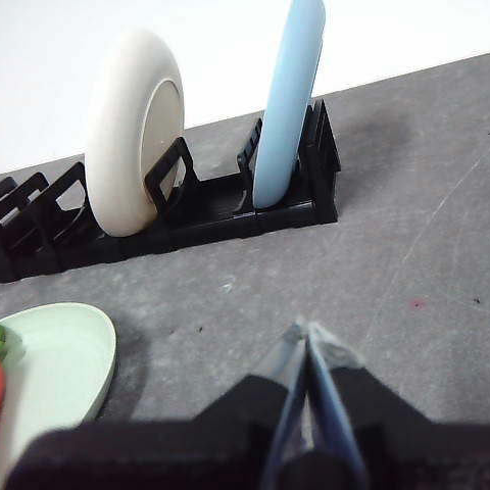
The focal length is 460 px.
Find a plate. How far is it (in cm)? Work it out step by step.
Position in the image: (138, 101)
Edges: (124, 234), (145, 30)
Span in the image = √((145 − 124)² + (234 − 30)²) = 205 px
Real span ≈ 18.2 cm
Distance = focal length × real span ÷ span in the image = 460 × 18.2 ÷ 205 = 40.8 cm
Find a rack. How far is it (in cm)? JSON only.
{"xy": [36, 239], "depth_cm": 50.9}
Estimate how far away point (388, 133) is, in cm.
54.6
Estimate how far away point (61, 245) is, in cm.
48.0
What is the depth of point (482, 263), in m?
0.316
